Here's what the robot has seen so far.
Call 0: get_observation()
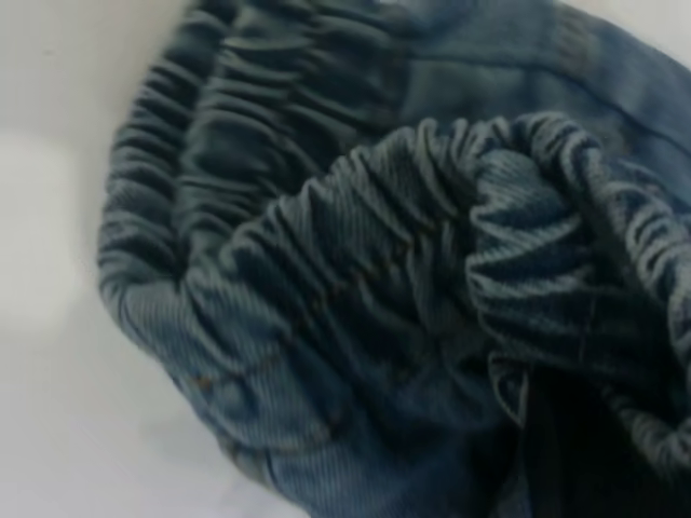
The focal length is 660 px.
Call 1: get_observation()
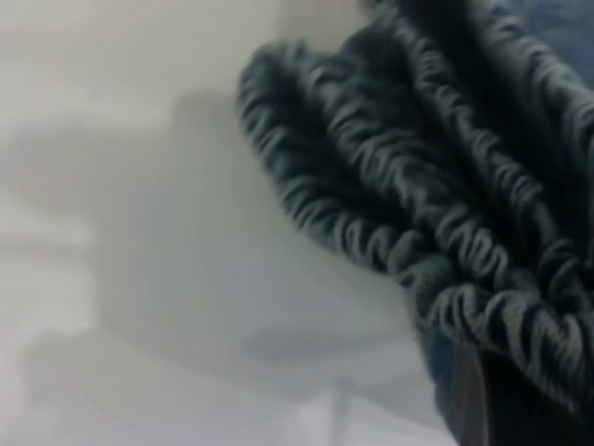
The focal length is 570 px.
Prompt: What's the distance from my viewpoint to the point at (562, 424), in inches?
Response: 3.5 inches

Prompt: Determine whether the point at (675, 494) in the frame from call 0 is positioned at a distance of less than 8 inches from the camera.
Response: yes

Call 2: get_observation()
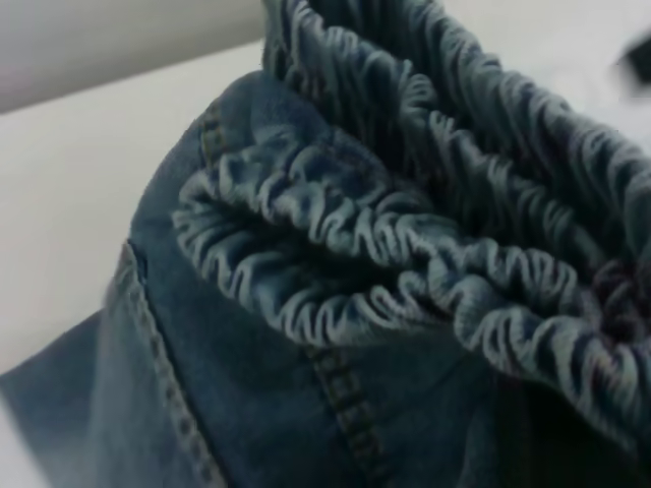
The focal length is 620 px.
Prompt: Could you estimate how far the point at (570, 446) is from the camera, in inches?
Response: 3.6 inches

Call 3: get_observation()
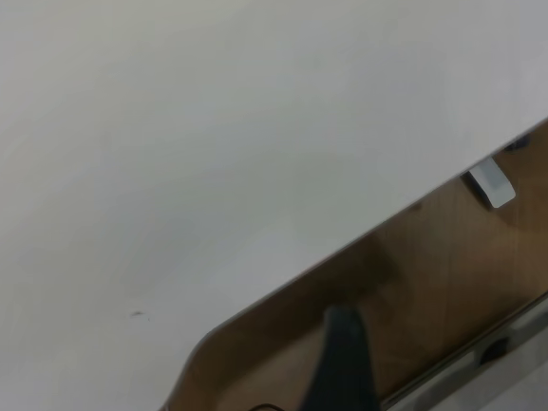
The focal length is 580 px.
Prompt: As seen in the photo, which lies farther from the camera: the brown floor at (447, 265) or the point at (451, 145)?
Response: the brown floor at (447, 265)

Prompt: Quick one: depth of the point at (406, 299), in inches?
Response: 51.3 inches

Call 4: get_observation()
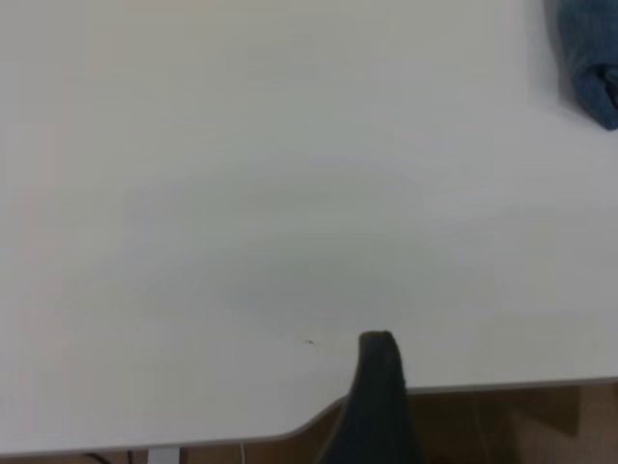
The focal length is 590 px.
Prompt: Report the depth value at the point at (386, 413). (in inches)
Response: 3.7 inches

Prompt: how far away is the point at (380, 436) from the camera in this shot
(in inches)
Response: 3.4 inches

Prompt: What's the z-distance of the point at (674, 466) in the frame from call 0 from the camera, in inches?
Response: 3.8 inches

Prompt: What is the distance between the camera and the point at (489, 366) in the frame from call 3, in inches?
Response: 29.6 inches

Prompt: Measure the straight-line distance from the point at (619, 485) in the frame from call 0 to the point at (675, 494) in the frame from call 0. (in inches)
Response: 0.5 inches

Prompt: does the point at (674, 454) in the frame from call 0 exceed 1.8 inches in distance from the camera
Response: yes

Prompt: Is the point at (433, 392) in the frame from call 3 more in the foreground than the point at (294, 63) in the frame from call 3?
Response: no

